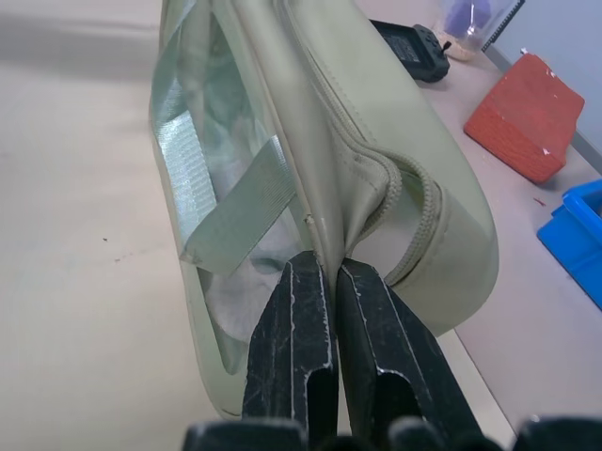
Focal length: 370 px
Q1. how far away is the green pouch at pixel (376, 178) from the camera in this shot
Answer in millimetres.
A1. 100 millimetres.

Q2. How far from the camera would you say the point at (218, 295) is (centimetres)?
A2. 20.7 centimetres.

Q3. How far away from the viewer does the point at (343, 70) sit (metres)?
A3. 0.146 metres.

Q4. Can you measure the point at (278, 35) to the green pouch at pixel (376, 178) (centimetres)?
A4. 6.1 centimetres.

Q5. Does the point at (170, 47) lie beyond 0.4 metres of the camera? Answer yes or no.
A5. No.

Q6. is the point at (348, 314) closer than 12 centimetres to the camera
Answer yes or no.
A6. Yes.

